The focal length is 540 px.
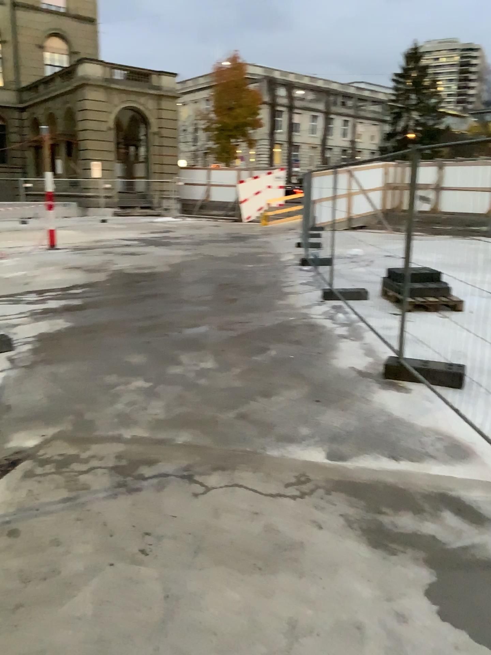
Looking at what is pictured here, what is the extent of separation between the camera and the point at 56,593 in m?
2.17

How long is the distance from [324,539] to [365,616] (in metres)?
0.50

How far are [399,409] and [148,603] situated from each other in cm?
266

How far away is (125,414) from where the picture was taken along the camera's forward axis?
411cm

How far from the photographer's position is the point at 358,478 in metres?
3.19

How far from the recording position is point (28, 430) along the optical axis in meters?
3.86

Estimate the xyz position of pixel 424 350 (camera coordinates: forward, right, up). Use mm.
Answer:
(4871, 1615, -271)

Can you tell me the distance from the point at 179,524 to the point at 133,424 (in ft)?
4.49

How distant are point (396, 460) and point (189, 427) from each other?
56.5 inches

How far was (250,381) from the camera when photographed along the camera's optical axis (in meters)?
4.82

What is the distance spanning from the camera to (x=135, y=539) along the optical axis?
8.31ft

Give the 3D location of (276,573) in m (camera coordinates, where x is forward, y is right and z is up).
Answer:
(2.33, 0.14, -1.09)

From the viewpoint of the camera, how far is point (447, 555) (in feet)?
8.17

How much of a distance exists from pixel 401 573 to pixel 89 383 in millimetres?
3176

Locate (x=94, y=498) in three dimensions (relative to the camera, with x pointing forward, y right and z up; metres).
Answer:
(2.90, -0.80, -0.95)

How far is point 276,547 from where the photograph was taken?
8.24 ft

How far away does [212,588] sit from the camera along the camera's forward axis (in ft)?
7.31
